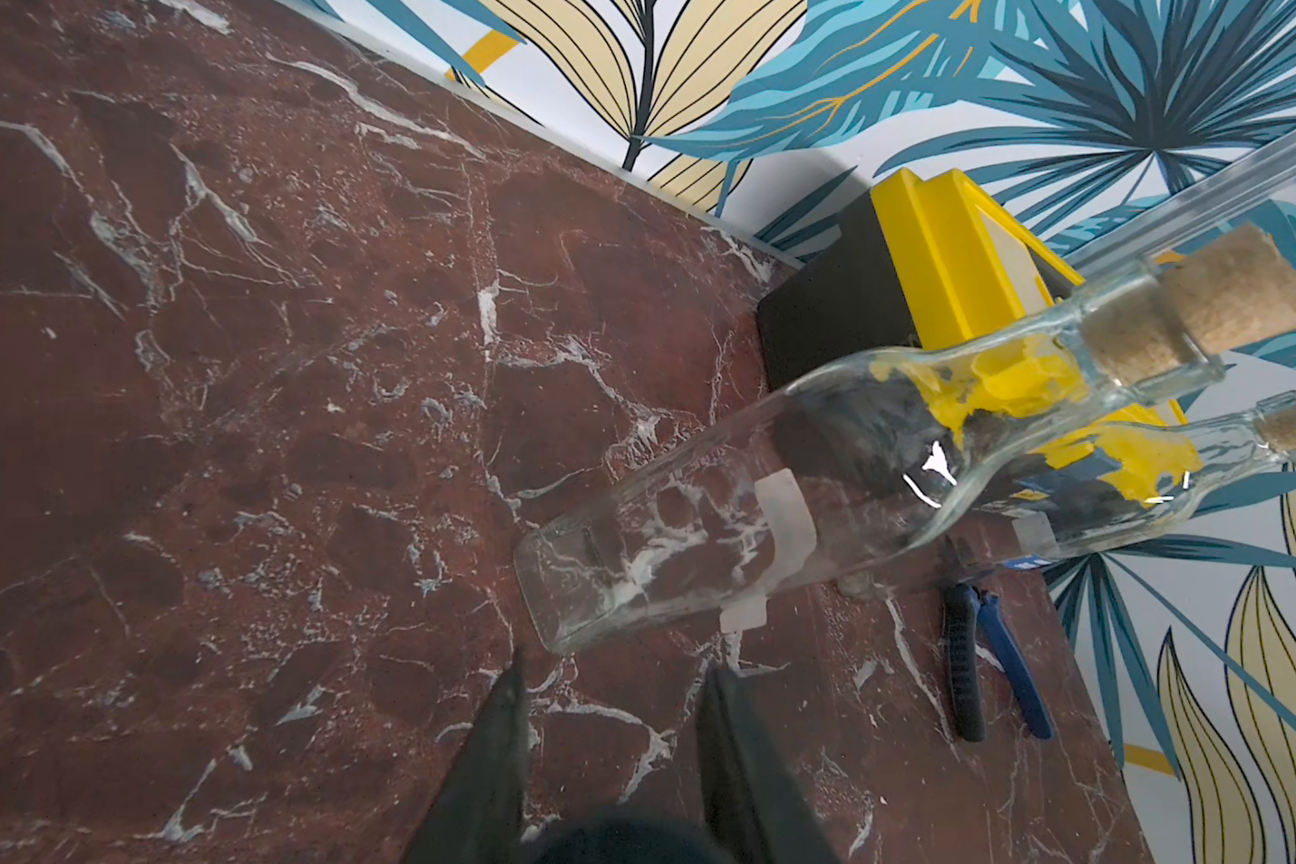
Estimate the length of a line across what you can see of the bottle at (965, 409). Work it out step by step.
Real span ~ 27.6 cm
Edge pixels: (533, 620), (1281, 257)
Apparent span = sqrt((1281 - 533)**2 + (620 - 257)**2) = 831 px
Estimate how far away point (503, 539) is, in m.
0.299
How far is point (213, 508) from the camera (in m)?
0.233
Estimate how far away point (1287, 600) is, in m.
0.534
